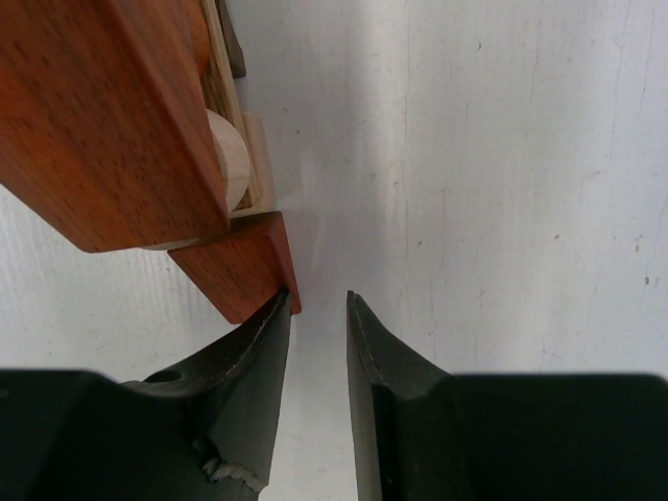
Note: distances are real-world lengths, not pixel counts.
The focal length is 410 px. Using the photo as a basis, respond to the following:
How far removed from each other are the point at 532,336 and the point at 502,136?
84 mm

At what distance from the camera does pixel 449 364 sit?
174 mm

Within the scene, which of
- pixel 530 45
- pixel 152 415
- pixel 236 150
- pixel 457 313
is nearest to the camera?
pixel 152 415

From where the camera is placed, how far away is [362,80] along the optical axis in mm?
143

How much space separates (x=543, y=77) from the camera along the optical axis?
0.145 meters

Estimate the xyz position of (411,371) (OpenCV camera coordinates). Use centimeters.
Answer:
(1.5, 2.2, 7.8)

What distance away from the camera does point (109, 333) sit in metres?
0.164

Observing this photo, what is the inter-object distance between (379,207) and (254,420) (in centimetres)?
9.4

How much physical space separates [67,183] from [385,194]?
11.1 centimetres

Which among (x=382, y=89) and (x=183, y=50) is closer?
(x=183, y=50)

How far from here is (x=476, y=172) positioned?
0.153m

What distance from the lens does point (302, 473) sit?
0.186m

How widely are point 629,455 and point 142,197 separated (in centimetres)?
6.9

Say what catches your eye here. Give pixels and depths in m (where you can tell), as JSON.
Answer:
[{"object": "large reddish block", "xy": [105, 115], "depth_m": 0.052}, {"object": "small reddish block", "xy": [240, 266], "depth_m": 0.131}, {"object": "pale cylinder", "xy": [224, 157]}]

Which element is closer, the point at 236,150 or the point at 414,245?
the point at 236,150

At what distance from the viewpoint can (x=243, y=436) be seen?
3.01 inches

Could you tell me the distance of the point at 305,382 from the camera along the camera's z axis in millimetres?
173

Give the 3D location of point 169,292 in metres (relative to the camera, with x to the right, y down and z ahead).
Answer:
(-0.065, 0.014, 0.160)
